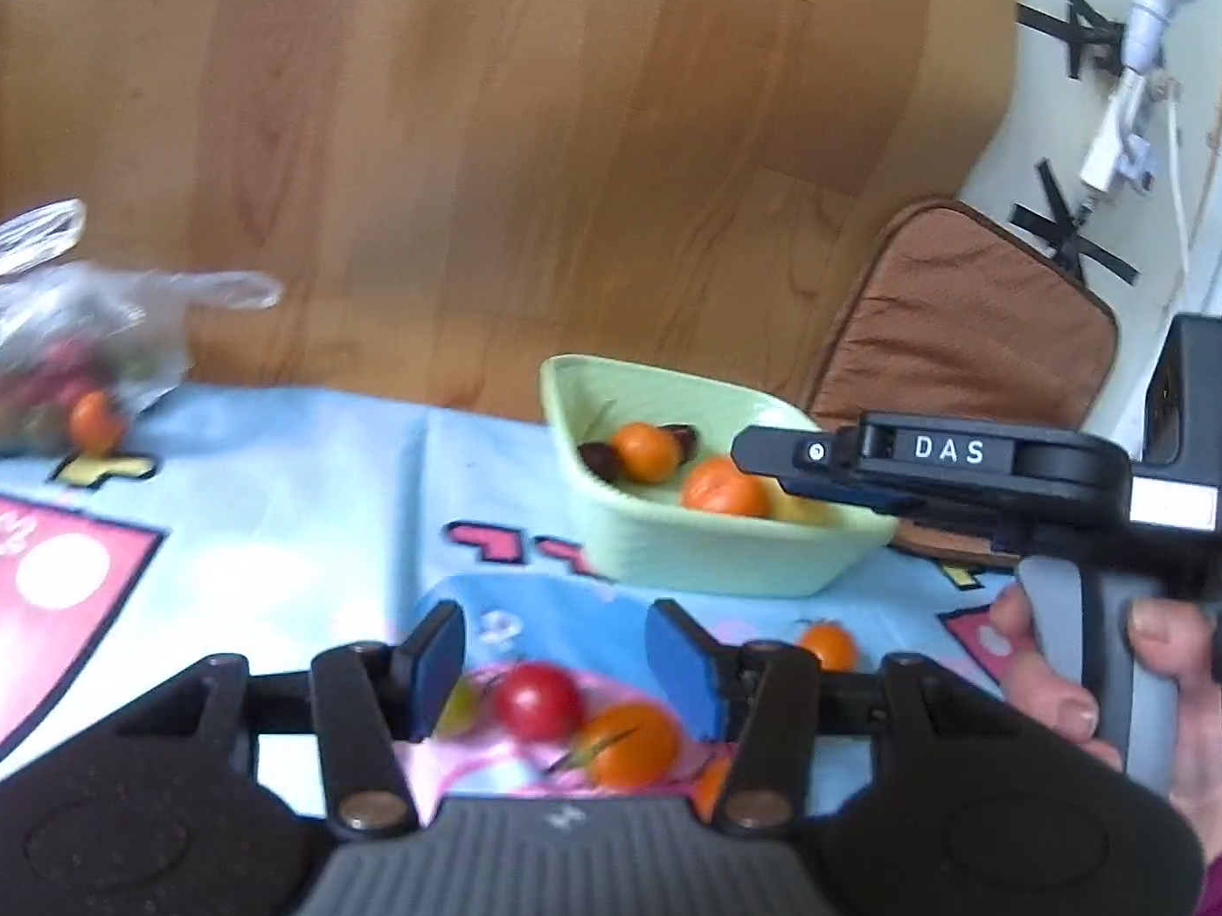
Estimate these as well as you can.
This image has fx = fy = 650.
Tell me how wide the red tomato located at (538, 699) is.
A) 11.7 centimeters
B) 5.9 centimeters
C) 23.2 centimeters
D) 3.0 centimeters
D
quick check: the blue patterned mat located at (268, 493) or the red tomato located at (538, 699) closer to cam?
A) the red tomato
B) the blue patterned mat
A
How far off is the orange tomato located at (632, 743) from whoever took this picture?
A) 8.8 centimeters
B) 40.4 centimeters
C) 18.8 centimeters
D) 4.1 centimeters
C
